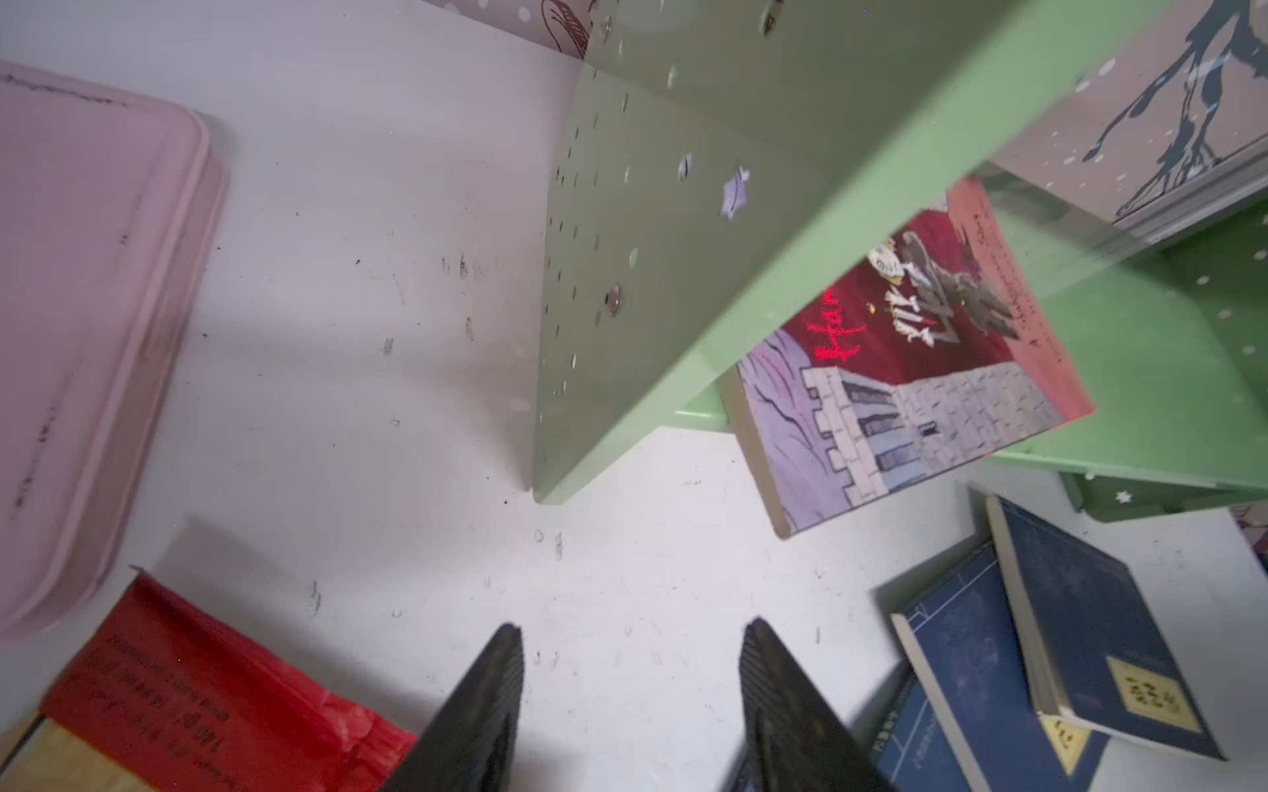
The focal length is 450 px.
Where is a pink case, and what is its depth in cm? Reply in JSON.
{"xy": [112, 174], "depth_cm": 17.5}
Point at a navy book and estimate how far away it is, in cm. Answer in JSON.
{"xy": [1014, 749], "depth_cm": 25.3}
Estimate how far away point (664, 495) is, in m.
0.249
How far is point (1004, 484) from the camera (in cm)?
37.7
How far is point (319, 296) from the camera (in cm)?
21.7
